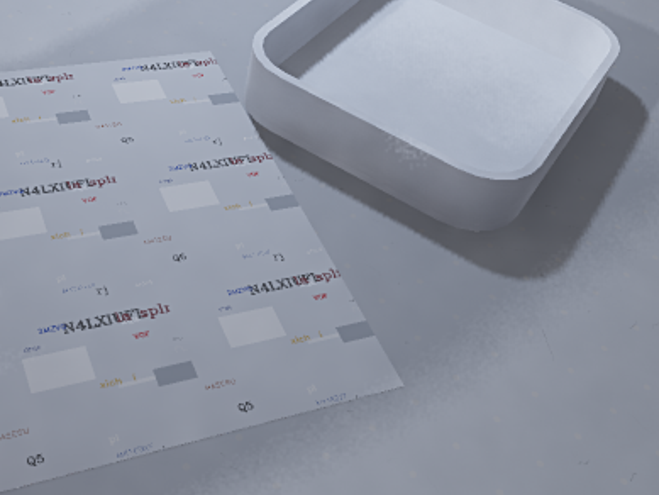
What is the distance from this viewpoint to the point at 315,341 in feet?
1.69

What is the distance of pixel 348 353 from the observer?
51.3cm

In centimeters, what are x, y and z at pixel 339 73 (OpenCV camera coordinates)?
(0.7, -12.3, 68.3)

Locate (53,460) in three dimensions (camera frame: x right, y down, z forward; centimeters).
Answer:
(-12.5, 9.6, 43.4)

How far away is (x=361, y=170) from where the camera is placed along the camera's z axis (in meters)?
0.61

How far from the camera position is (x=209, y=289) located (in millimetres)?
524

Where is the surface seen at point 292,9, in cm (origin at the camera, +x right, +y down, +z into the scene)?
(-2.5, -16.2, 65.6)

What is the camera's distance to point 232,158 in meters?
0.60

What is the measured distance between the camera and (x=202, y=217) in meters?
0.56

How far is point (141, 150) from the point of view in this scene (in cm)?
59.0

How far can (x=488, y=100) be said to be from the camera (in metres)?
0.70

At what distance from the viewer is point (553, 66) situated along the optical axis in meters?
0.74
